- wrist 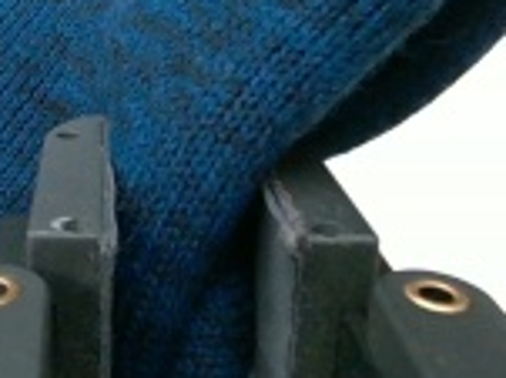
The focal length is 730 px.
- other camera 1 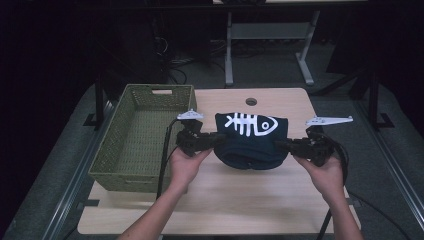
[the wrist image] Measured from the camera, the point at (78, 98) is 0.099 m away.
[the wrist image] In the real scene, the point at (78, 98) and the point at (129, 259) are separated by 0.027 m, point to point.
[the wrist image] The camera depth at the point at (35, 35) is 0.105 m.
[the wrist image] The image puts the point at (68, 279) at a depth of 0.069 m.
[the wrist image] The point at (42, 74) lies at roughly 0.103 m from the camera.
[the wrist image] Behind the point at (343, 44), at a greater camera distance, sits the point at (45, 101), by 0.025 m.
